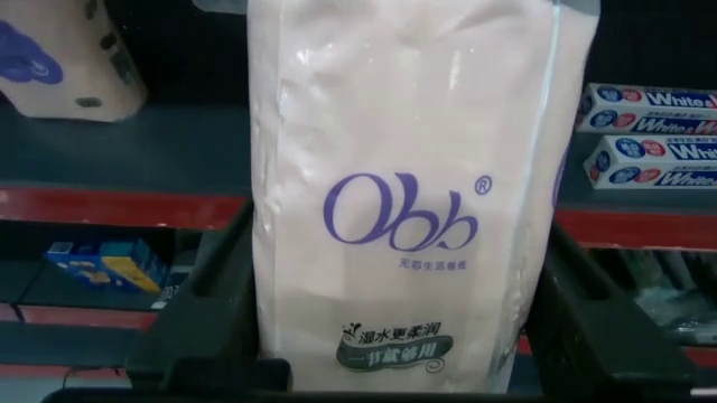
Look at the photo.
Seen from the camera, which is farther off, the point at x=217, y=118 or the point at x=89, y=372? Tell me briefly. It's the point at x=89, y=372.
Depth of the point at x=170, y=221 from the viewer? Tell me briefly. That's 39.9cm.
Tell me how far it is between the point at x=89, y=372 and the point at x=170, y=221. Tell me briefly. Straight line: 98.0cm.
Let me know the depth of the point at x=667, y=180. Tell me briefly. I'd estimate 37.1cm.
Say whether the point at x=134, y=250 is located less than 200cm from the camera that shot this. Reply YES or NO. YES
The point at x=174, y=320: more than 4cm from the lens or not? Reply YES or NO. YES
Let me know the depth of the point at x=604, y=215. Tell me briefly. It's about 36.7cm away.
